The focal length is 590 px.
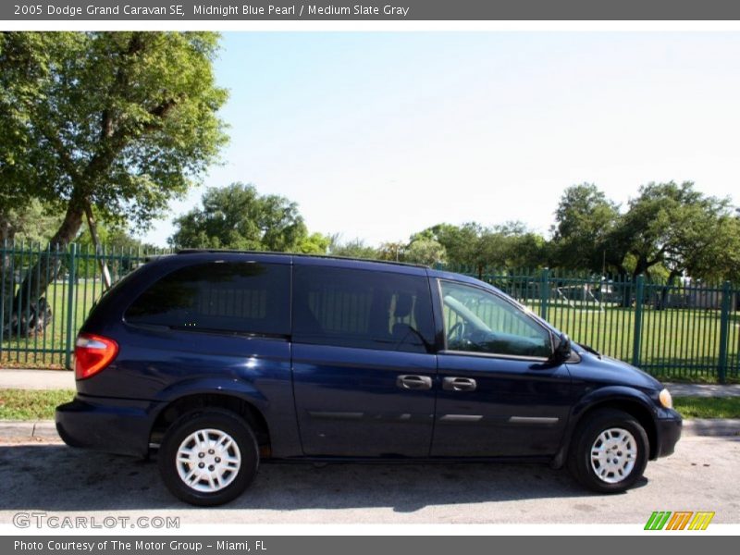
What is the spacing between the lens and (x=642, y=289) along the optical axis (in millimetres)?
11164

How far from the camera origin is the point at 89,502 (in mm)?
4559

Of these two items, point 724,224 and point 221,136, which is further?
point 724,224

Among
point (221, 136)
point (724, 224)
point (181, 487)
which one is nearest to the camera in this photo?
point (181, 487)

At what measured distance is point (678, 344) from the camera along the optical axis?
61.8ft

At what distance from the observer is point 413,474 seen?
5512mm

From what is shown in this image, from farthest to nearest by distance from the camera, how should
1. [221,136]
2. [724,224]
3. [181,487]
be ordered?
[724,224], [221,136], [181,487]

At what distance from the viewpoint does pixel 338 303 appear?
484 cm

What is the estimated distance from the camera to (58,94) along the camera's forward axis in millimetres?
11508

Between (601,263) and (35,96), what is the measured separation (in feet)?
160

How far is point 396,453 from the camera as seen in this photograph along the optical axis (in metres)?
4.76

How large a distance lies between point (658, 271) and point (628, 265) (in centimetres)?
371

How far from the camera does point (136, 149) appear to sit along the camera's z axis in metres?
13.2

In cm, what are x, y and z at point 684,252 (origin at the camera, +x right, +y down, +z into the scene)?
(2457, -198, 4603)

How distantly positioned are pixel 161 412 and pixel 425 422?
6.75 ft

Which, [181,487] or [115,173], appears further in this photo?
[115,173]

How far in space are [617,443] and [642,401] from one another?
0.42 m

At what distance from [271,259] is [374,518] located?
86.4 inches

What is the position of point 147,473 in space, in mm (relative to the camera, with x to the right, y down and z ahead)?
(-1969, 1731, 5223)

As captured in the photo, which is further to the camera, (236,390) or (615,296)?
(615,296)

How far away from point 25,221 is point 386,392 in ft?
136

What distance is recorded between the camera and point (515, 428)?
4871mm

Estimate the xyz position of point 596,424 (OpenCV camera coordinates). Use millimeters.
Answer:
(1919, 1244, 5008)
